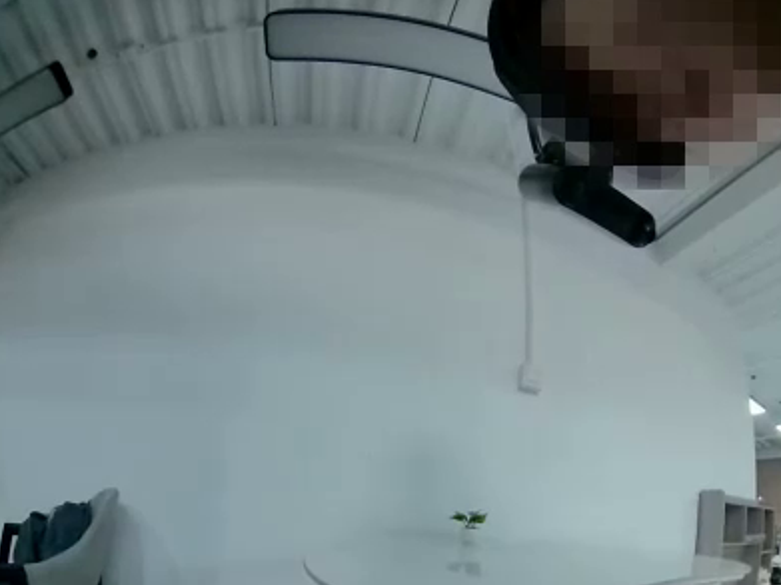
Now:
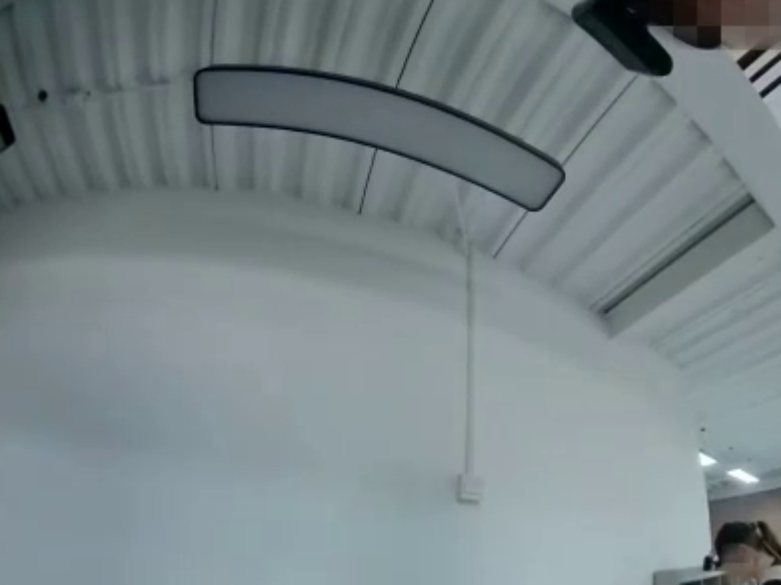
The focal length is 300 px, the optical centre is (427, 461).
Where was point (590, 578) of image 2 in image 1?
[639, 481]
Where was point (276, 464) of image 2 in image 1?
[355, 347]
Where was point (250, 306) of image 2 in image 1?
[323, 219]
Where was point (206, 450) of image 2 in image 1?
[291, 336]
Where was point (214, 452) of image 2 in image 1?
[298, 338]
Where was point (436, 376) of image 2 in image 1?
[496, 280]
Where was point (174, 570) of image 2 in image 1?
[259, 440]
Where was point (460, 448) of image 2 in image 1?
[520, 344]
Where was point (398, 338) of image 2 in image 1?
[460, 246]
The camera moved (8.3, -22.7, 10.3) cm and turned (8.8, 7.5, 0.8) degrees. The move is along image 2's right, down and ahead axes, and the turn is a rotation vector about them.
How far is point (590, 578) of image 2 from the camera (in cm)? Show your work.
In image 1: (639, 481)
Lens distortion: too large to triangulate
Estimated depth ≈ 111.6 cm
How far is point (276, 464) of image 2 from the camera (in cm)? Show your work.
In image 1: (355, 347)
Lens distortion: too large to triangulate
Estimated depth ≈ 82.0 cm
